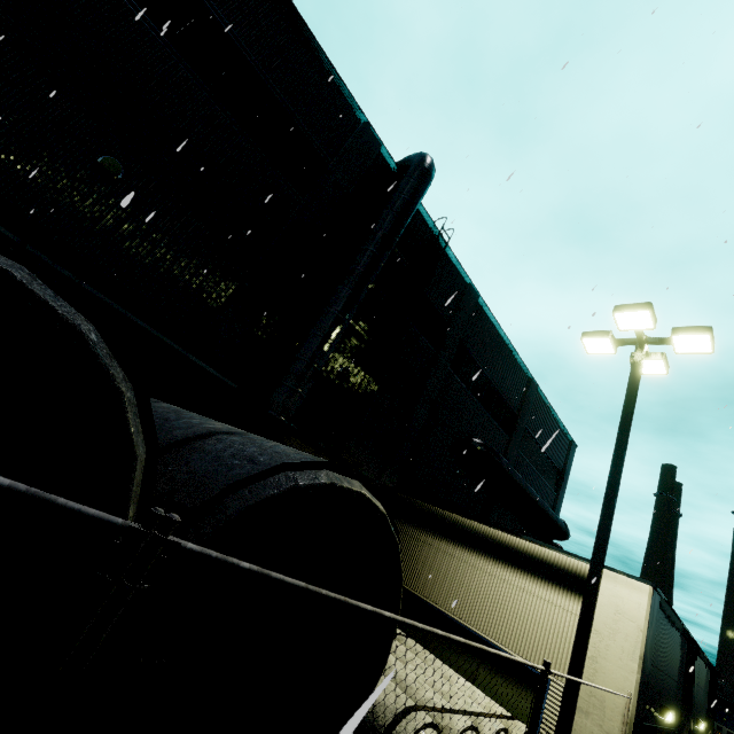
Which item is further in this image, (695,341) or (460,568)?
(460,568)

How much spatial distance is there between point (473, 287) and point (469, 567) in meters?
11.9

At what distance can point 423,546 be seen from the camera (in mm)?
11172

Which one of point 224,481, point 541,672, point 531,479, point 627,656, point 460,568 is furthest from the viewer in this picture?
point 531,479

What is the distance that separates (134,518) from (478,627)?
10.1m

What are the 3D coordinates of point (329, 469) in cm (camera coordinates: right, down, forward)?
(-25, 68, 244)

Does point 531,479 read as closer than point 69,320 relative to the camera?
No

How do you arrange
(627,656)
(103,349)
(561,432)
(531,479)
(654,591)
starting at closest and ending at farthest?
1. (103,349)
2. (627,656)
3. (654,591)
4. (531,479)
5. (561,432)

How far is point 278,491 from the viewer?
2.07 meters

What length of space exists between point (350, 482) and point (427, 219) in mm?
14569

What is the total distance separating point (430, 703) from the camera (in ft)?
17.2

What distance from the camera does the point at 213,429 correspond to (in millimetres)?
3275

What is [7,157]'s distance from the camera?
6.99 m

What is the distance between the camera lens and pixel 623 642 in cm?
720

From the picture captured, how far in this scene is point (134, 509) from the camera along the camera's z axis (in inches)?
65.8

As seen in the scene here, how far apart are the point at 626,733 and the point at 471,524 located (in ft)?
15.8

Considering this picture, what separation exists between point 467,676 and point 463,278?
14.3 metres

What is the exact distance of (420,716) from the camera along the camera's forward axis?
4461mm

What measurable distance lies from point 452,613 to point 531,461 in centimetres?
1499

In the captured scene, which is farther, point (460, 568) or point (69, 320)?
point (460, 568)

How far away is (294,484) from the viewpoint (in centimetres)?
214

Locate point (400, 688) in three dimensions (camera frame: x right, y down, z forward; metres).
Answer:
(0.51, 4.81, 5.49)

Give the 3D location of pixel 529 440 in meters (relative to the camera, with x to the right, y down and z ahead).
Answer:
(9.78, 4.46, 22.12)
